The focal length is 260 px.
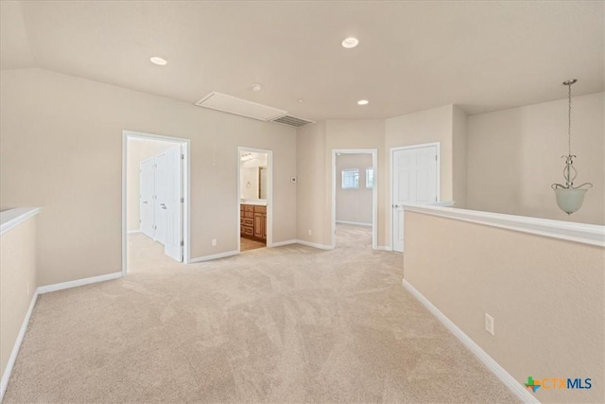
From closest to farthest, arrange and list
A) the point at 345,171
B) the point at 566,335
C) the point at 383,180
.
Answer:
the point at 566,335 → the point at 383,180 → the point at 345,171

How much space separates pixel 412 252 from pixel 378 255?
1771 mm

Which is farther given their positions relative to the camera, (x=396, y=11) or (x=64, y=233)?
(x=64, y=233)

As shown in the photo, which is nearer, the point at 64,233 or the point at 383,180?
the point at 64,233

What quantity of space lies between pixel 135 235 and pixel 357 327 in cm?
682

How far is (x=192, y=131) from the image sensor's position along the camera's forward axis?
423cm

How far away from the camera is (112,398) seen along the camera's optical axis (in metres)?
1.48

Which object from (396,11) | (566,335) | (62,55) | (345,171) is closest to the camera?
(566,335)

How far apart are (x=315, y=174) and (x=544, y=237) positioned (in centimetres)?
430

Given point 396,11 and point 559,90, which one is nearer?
point 396,11

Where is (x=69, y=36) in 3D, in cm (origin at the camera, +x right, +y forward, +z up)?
(-215, 237, 153)

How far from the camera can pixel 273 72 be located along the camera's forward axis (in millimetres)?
3092

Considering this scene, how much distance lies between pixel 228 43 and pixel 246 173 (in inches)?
226

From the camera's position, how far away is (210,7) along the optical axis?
202 cm

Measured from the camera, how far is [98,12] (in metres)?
2.07

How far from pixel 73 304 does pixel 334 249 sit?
13.1ft

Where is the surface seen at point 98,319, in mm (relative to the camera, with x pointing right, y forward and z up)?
(-1907, 2400, -1097)

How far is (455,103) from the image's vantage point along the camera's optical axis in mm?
4227

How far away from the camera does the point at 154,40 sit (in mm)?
2445

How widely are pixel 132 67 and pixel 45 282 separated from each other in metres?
2.71

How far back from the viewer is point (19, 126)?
287 centimetres

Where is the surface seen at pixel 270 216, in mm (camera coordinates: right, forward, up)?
(-676, 5477, -303)

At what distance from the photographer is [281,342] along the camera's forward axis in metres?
2.04
